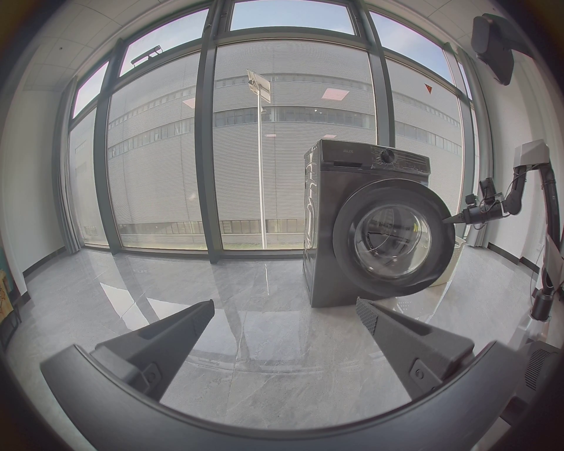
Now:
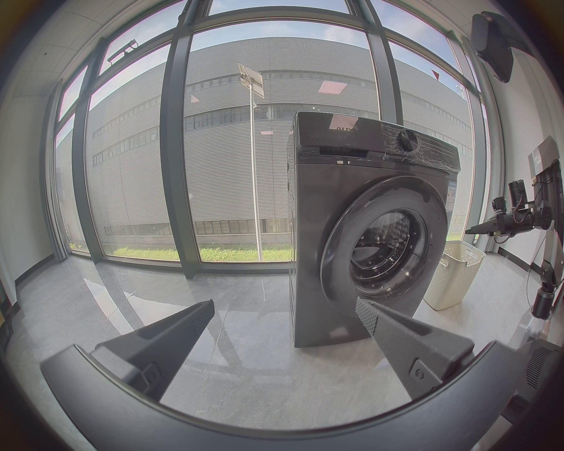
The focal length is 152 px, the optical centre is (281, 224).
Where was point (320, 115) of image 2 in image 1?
[334, 142]
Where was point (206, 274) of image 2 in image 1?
[228, 260]
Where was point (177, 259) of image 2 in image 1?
[200, 247]
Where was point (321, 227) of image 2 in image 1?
[333, 209]
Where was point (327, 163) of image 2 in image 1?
[338, 171]
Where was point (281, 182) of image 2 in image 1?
[296, 182]
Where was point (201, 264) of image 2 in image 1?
[223, 251]
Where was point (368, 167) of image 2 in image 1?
[362, 173]
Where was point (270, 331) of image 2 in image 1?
[289, 298]
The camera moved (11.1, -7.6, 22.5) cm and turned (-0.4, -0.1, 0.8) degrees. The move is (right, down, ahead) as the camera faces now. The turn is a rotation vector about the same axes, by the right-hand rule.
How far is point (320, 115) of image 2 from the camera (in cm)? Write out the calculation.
In image 1: (334, 142)
Lens distortion: too large to triangulate
Depth by eye ≈ 28.9 cm
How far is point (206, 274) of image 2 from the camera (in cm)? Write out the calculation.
In image 1: (228, 260)
Lens distortion: too large to triangulate
Depth by eye ≈ 107.9 cm
